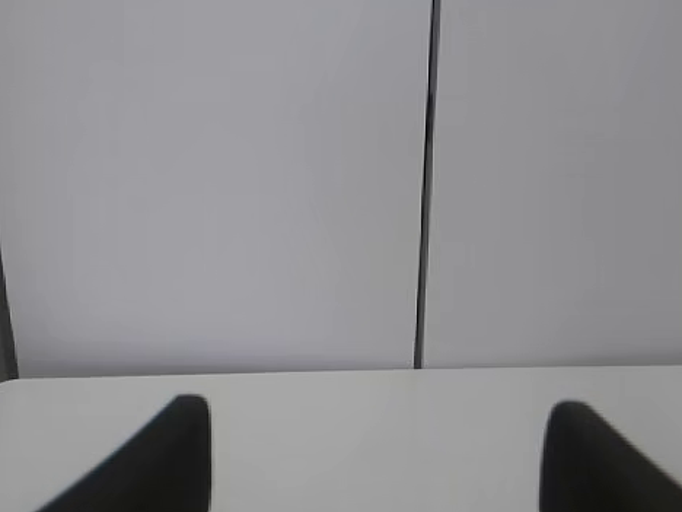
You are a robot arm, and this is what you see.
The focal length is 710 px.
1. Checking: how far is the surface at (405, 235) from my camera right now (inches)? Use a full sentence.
The surface at (405, 235) sits 24.9 in from the camera.
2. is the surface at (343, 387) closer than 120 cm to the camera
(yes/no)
Yes
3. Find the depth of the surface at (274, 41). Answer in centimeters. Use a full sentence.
The camera is separated from the surface at (274, 41) by 56.4 cm.
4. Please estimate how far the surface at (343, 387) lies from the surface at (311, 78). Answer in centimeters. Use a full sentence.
The distance separating the surface at (343, 387) and the surface at (311, 78) is roughly 27.6 cm.
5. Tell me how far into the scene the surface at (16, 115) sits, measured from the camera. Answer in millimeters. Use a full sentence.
From where the picture was taken, the surface at (16, 115) is about 586 mm away.
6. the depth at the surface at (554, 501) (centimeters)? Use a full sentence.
The surface at (554, 501) lies at roughly 11.1 cm from the camera.
